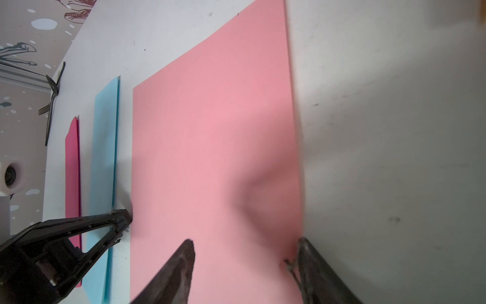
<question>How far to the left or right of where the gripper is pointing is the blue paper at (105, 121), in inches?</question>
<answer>Left by 8.9 in</answer>
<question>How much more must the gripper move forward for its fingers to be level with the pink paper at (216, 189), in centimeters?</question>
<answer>4.6 cm</answer>
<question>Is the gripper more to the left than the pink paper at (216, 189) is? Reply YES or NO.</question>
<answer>NO</answer>
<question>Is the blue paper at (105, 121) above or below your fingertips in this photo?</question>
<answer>Above</answer>
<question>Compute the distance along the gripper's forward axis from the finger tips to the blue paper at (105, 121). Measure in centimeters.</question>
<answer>19.7 cm</answer>
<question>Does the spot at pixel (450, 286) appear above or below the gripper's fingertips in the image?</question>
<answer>Below</answer>
